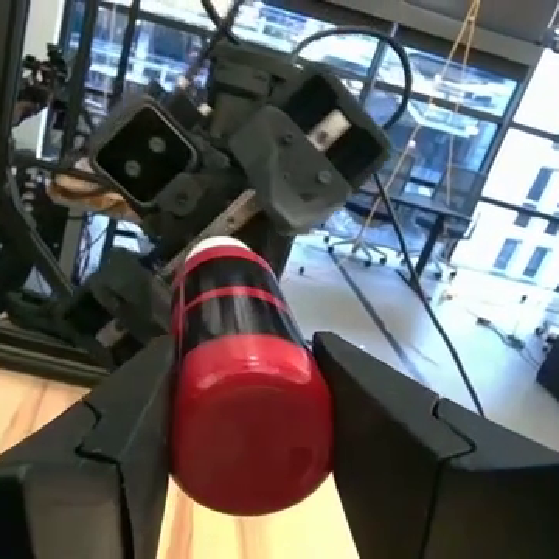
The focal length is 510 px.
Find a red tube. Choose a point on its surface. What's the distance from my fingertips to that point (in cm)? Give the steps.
Where the fingertips would meet: at (256, 361), depth ~ 10.9 cm
Red tube: at (252, 435), depth ~ 8.8 cm
Ahead = object depth - fingertip depth = 8.8 - 10.9 = -2.1 cm
Right of the fingertips ~ -0.3 cm
Down from the fingertips ~ 0.9 cm
Distance = sqrt(ahead**2 + right**2 + down**2) = sqrt((-2.1)**2 + (-0.3)**2 + 0.9**2) = 2.3 cm
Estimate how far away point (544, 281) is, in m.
4.743
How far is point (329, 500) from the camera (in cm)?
60.1
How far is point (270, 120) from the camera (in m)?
0.223
